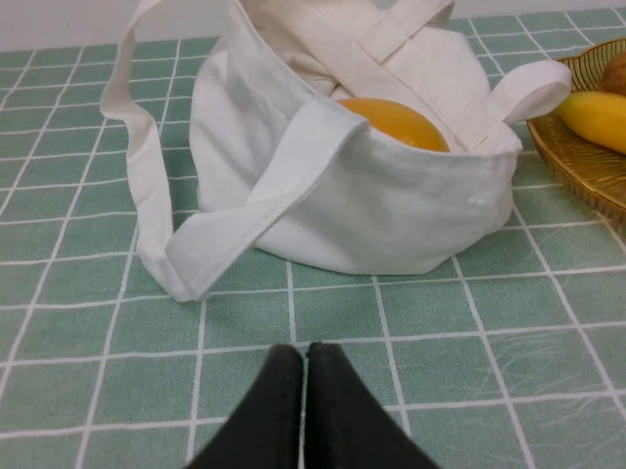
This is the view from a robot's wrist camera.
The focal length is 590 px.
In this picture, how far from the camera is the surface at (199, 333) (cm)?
~30.2 cm
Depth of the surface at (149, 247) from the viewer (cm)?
~33.1 cm
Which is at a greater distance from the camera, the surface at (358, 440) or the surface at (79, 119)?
the surface at (79, 119)
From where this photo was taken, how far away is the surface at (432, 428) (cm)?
~25.9 cm
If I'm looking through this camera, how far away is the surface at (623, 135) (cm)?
~39.1 cm
